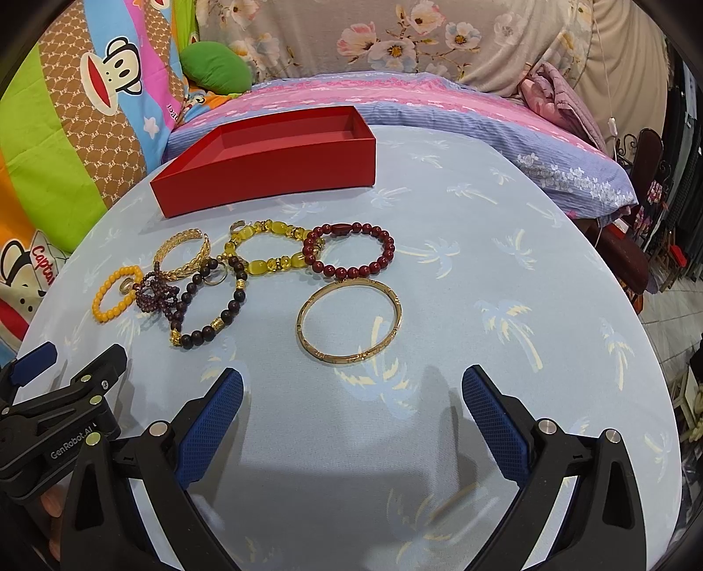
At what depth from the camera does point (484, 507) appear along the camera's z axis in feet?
0.27

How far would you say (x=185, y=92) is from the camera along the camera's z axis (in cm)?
55.7

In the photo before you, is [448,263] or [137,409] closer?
[137,409]

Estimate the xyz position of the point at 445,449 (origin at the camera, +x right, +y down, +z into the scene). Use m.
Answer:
(0.043, 0.071, 0.106)

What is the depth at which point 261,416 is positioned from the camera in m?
0.12

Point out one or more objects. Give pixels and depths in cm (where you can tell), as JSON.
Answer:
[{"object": "gold bangle", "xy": [349, 323]}, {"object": "round table", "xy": [505, 246], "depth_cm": 19.7}]

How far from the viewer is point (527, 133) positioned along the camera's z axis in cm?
43.7

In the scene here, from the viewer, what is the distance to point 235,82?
2.396ft

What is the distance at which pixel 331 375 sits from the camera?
13.4cm

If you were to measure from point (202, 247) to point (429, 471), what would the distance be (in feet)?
0.73

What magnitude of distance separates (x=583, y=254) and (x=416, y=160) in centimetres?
22.9

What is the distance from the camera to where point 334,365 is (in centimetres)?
13.8

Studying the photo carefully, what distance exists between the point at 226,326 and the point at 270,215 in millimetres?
120

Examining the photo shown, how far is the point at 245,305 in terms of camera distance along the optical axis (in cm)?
16.7

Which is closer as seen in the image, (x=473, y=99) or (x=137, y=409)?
(x=137, y=409)

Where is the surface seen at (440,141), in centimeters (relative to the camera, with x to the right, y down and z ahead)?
(14.2, -25.0, 37.5)

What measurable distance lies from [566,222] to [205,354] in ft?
1.16

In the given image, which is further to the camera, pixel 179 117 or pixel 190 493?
pixel 179 117
